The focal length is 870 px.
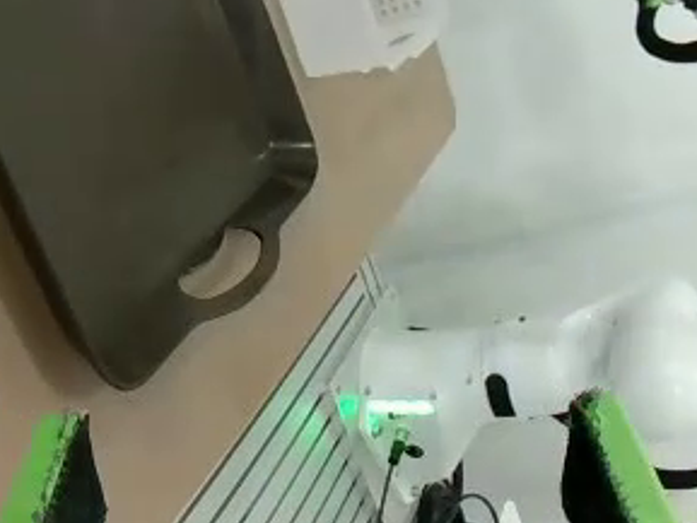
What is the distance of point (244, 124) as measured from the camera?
59.2cm

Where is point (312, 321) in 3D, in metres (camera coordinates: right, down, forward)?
(-0.026, 0.044, 0.640)

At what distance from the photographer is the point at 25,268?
390 mm

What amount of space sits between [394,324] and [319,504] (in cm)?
35.2

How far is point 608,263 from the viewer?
1.83 metres

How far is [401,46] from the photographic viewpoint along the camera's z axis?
0.75m

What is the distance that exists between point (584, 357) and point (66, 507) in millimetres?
889

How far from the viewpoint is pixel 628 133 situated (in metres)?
1.70

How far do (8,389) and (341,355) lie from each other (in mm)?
647

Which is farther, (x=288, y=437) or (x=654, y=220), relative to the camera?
(x=654, y=220)

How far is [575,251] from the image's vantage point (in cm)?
184.8

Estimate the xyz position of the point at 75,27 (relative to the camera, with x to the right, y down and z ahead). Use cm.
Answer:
(-14.6, -12.4, 44.1)

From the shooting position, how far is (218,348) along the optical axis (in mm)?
530

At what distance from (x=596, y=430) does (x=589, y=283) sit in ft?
5.91

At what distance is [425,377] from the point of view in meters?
1.03

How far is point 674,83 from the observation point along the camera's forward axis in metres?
1.62

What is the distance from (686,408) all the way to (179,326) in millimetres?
594

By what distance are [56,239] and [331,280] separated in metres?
0.31

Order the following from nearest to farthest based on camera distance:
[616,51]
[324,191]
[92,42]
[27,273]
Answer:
1. [27,273]
2. [92,42]
3. [324,191]
4. [616,51]

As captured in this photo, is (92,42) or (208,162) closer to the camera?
(92,42)

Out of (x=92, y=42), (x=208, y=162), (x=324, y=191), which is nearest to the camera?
(x=92, y=42)

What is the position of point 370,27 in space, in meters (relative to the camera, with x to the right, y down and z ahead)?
(0.019, -0.191, 0.699)
